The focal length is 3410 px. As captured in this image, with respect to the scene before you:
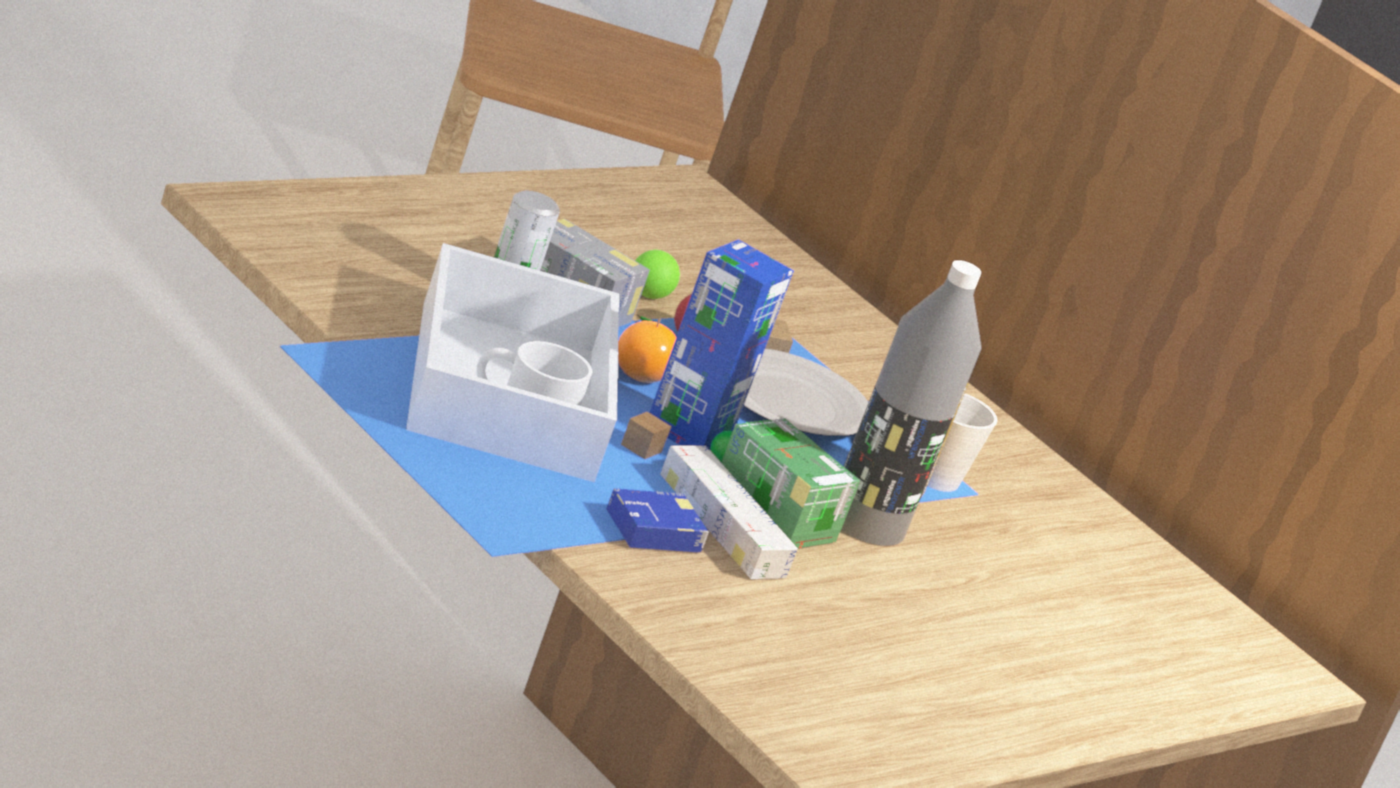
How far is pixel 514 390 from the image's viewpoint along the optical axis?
3445 millimetres

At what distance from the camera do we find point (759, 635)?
332.7cm

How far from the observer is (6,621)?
4471mm

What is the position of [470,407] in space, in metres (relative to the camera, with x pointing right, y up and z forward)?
(-0.232, -0.014, 3.450)

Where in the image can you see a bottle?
(912,409)

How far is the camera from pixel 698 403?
3.599m

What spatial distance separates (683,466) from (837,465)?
15.9 cm

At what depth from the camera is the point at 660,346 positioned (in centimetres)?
369.2

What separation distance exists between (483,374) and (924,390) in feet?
1.504

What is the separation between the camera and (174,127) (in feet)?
19.618

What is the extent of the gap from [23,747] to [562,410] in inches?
44.77

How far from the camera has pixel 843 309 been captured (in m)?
4.075

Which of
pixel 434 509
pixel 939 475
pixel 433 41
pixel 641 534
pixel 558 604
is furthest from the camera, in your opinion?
pixel 433 41

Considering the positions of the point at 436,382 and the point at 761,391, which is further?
the point at 761,391

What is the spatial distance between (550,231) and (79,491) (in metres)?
1.333

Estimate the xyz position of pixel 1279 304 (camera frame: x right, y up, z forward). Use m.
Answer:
(0.631, 0.097, 3.707)

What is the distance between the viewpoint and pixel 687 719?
447.0cm
